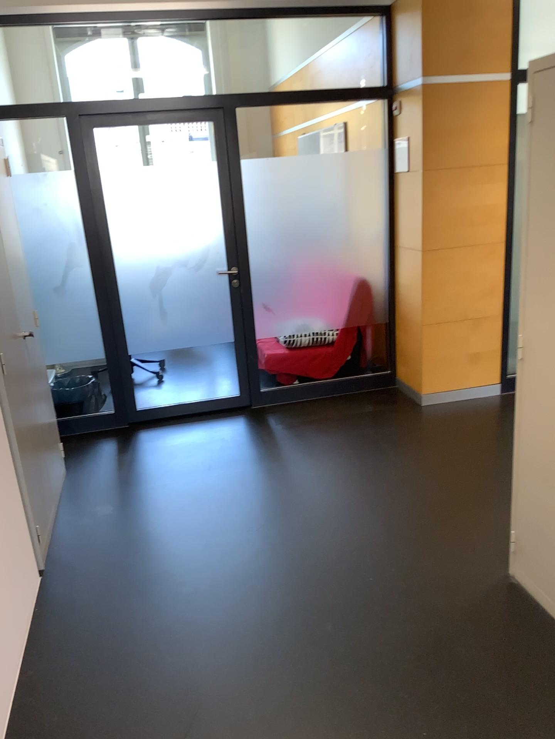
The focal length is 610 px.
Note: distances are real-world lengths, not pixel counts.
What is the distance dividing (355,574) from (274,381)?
7.36ft

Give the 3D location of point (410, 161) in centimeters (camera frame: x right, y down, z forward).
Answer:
(84, -126, 386)

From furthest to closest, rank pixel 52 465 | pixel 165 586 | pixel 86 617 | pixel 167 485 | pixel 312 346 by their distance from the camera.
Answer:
pixel 312 346
pixel 167 485
pixel 52 465
pixel 165 586
pixel 86 617

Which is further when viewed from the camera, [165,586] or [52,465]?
[52,465]

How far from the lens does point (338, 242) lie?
441cm

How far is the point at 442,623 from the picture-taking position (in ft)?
7.32

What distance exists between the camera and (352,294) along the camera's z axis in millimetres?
4531

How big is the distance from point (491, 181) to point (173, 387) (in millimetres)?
2609

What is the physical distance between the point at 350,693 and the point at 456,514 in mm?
1208

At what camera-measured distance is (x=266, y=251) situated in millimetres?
4312

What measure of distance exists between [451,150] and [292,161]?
104cm

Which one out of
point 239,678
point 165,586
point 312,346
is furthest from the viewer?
point 312,346

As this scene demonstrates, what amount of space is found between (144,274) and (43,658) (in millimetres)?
2585

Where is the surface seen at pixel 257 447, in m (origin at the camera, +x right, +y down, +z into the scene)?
(-0.12, 0.54, 3.84)

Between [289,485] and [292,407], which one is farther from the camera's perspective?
[292,407]

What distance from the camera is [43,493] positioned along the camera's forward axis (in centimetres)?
298

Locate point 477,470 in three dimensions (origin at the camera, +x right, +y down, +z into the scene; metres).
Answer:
(1.10, 0.60, 3.37)

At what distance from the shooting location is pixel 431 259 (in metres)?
4.04

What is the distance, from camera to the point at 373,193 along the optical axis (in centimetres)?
436

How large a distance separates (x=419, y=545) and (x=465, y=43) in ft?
9.74

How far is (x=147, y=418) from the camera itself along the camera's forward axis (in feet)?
14.3

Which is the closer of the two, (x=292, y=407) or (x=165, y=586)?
(x=165, y=586)

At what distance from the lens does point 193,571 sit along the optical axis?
2.64 metres
